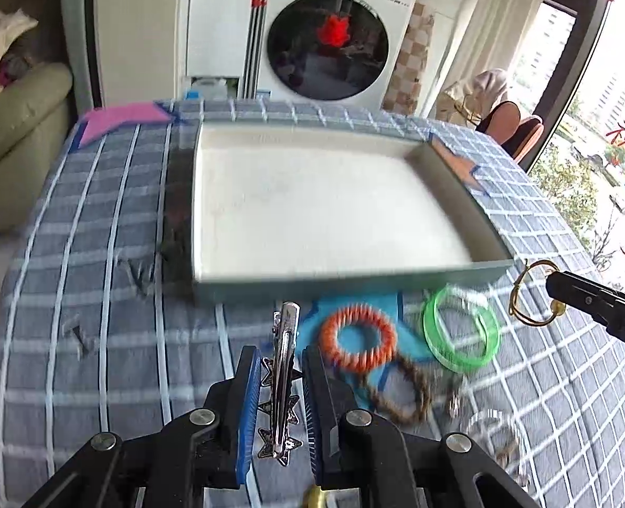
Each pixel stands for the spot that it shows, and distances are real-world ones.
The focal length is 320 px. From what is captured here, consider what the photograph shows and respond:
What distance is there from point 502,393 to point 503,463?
0.198 feet

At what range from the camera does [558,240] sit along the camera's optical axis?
40.7cm

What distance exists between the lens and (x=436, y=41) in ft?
4.055

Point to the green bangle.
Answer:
[462,333]

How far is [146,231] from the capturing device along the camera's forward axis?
0.248 m

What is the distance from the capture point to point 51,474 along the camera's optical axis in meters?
0.112

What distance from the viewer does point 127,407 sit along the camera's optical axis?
158 mm

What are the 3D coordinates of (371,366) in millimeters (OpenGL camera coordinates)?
(40, -72, -200)

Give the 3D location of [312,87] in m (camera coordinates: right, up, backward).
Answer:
(0.013, 0.693, -1.224)

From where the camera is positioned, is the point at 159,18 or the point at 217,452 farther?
the point at 159,18

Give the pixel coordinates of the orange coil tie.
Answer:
(357, 337)

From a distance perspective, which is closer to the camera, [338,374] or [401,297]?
[338,374]

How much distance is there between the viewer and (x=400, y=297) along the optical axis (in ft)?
0.854

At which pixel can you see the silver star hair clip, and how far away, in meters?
(283, 376), 0.121 meters

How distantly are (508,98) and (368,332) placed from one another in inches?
44.16

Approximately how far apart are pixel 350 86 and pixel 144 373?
53.64 inches

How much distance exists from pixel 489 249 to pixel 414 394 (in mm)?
185

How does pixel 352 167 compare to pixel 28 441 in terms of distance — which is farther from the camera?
pixel 352 167

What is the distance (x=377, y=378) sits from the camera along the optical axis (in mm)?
210

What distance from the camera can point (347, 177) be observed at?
13.73 inches
